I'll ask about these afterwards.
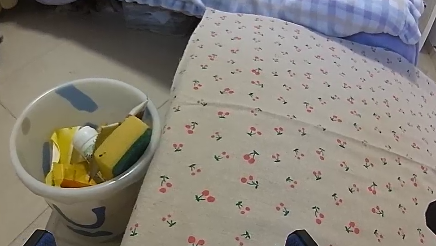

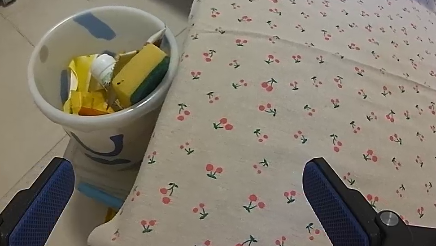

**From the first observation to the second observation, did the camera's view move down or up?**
Down

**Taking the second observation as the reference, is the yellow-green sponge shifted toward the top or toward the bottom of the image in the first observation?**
Toward the bottom

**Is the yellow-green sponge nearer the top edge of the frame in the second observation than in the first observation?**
Yes

